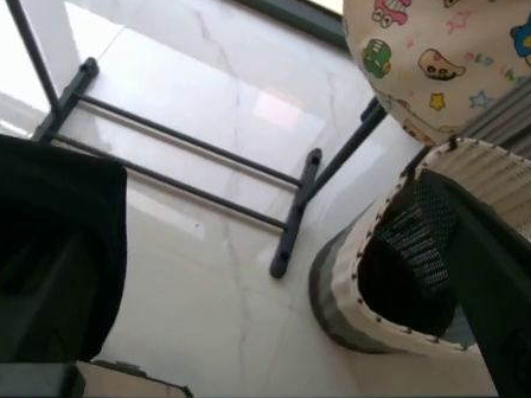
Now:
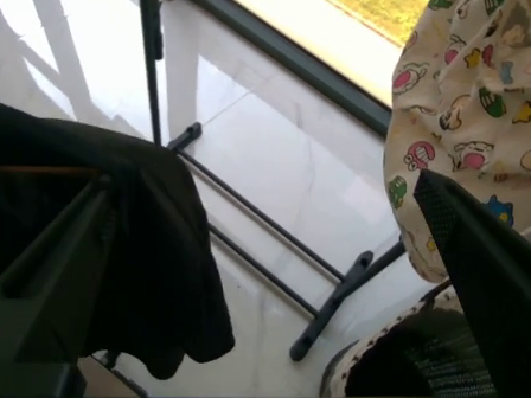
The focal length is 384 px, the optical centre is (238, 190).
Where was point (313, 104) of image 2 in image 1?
[213, 11]
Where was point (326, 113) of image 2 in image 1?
[231, 17]
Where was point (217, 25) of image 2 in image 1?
out of view
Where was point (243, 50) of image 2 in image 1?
out of view
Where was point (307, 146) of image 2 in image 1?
[222, 60]
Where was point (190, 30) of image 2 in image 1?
out of view
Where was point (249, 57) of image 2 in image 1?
out of view
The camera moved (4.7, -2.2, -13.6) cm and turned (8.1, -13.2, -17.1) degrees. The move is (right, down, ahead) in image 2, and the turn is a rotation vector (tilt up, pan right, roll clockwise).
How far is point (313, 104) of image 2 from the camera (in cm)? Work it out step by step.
In image 1: (213, 11)
Lens distortion: small
Corrected for the turn = (213, 11) rotated by (-8.1, 13.2, 17.1) degrees = (345, 83)
Disparity in x = 345 - 313 = 32 px
Pixels from centre = 345 - 238 = 107 px
Depth = (focal length * move right - pixels from centre * move ahead) / disparity = (384 * 4.7 - 107 * (-13.6)) / 32 = (1804.8 - (-1455.2)) / 32 = 3260 / 32 = 101.9 cm
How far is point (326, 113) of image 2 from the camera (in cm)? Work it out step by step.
In image 1: (231, 17)
Lens distortion: small
Corrected for the turn = (231, 17) rotated by (-8.1, 13.2, 17.1) degrees = (361, 92)
Disparity in x = 361 - 326 = 35 px
Pixels from centre = 361 - 238 = 123 px
Depth = (focal length * move right - pixels from centre * move ahead) / disparity = (384 * 4.7 - 123 * (-13.6)) / 35 = (1804.8 - (-1672.8)) / 35 = 3477.6 / 35 = 99.4 cm
